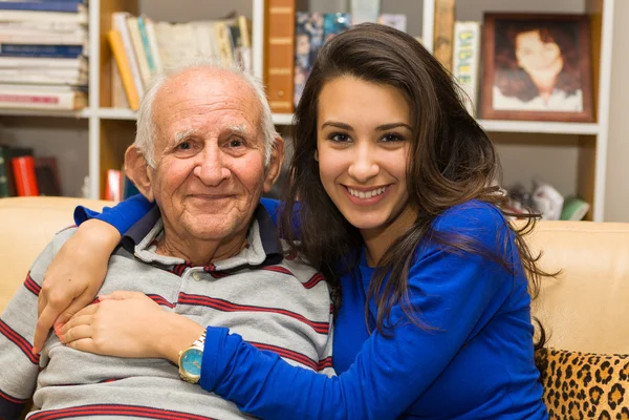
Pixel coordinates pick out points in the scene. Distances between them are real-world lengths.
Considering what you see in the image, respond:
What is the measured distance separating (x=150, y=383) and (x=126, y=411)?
63mm

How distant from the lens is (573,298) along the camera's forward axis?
61.6 inches

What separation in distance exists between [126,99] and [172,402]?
4.95ft

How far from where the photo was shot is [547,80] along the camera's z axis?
2.31 meters

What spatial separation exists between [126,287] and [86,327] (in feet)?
0.42

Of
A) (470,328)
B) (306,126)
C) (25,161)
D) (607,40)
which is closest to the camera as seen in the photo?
(470,328)

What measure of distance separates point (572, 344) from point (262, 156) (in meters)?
0.78

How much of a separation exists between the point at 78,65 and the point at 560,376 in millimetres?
1835

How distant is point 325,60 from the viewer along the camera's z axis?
1.38 m

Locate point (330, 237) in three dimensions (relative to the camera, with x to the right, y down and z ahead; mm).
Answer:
(35, 59, 1527)

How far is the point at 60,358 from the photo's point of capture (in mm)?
1367

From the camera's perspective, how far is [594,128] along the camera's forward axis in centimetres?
223

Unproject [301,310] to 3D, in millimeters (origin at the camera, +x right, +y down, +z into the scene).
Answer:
(-27, 204, 1465)

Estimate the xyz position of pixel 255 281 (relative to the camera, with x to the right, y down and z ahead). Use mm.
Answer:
(-121, 147, 1474)

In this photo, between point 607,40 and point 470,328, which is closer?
point 470,328

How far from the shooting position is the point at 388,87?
129 cm

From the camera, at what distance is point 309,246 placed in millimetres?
1513

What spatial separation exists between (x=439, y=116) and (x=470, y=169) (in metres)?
0.13

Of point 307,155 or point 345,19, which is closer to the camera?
point 307,155

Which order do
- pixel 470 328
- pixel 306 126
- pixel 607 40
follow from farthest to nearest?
pixel 607 40
pixel 306 126
pixel 470 328

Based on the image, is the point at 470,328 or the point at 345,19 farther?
the point at 345,19

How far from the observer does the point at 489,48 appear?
2348 mm

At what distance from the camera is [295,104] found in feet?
7.93
